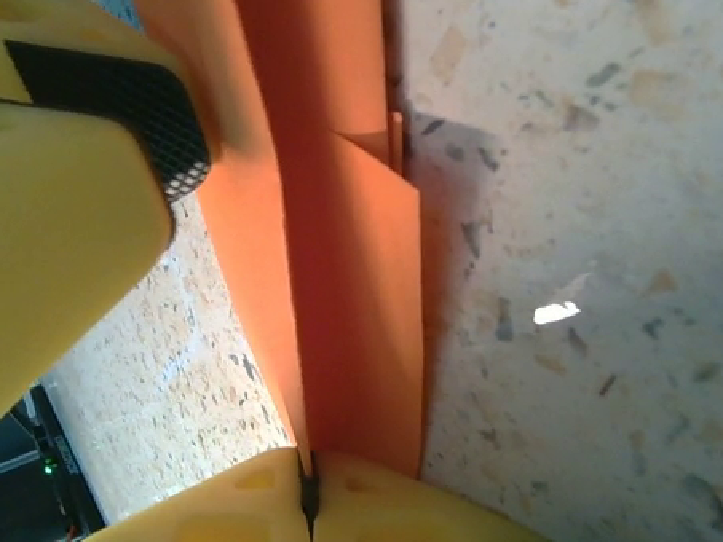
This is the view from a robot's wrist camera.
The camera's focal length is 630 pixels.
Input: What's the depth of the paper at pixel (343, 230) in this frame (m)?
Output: Roughly 0.072 m.
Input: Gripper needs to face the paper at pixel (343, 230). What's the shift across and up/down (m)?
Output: 0.003 m right; 0.042 m up.
